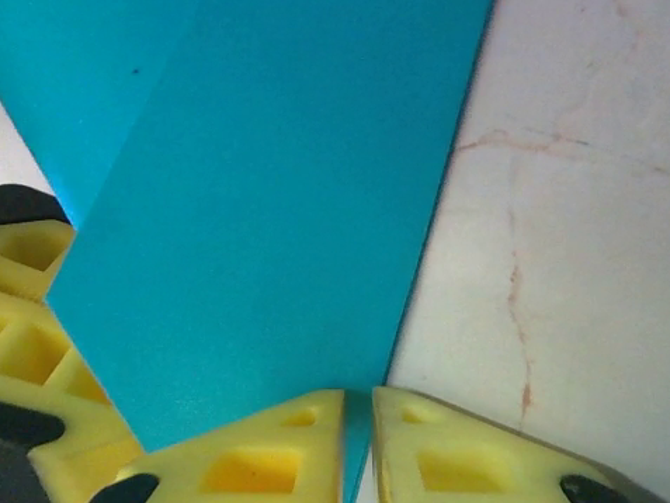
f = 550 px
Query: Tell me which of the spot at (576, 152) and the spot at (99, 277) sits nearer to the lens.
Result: The spot at (576, 152)
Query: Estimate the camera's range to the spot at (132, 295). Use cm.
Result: 8.7 cm
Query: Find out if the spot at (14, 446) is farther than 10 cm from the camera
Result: No
